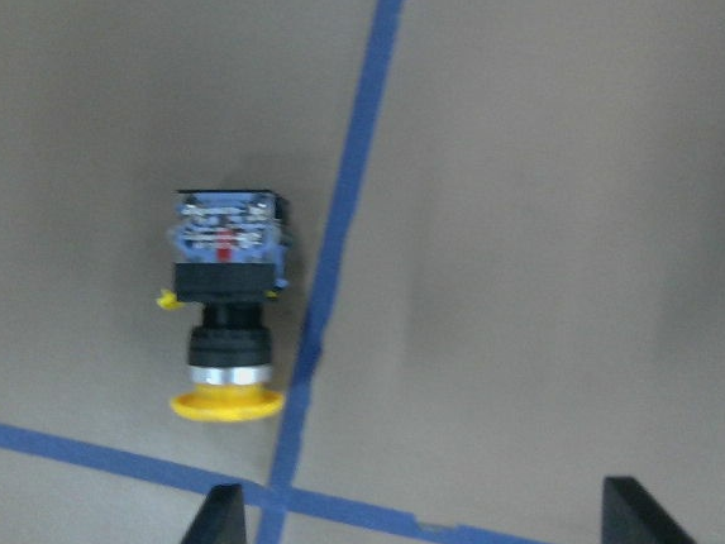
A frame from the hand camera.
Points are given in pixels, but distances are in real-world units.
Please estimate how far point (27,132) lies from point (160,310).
8.7 cm

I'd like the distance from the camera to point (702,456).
21.6 cm

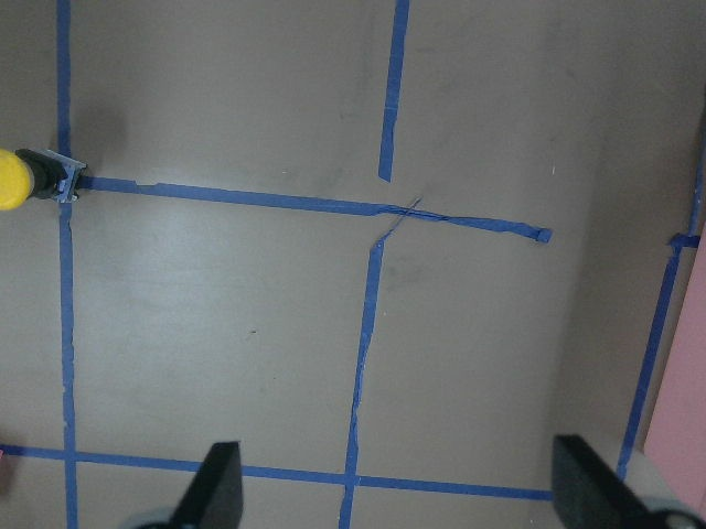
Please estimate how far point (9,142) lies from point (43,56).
7.1 cm

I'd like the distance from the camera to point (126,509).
46.0 cm

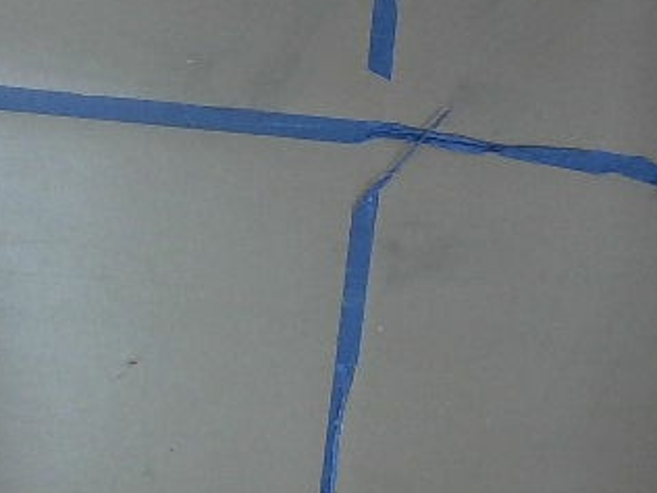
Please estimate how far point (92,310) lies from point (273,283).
8.0 cm

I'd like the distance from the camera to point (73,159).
40.2 cm

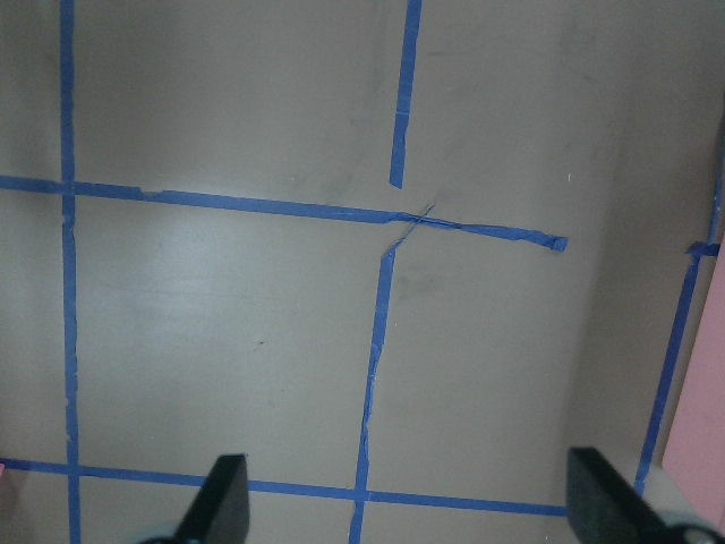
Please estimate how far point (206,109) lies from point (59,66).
10.9 cm

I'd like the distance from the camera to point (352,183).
39.5 cm

